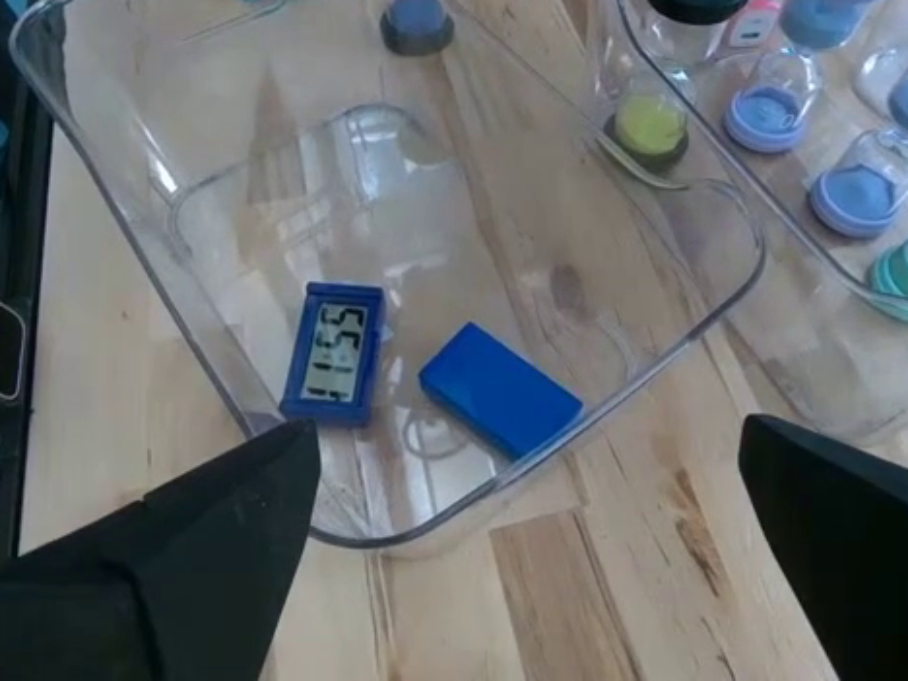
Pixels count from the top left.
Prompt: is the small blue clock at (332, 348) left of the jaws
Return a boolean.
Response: true

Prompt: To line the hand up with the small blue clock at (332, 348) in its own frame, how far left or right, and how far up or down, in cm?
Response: 8 centimeters to the left / 5 centimeters down

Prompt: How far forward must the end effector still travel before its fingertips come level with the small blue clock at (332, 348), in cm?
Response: around 15 centimeters

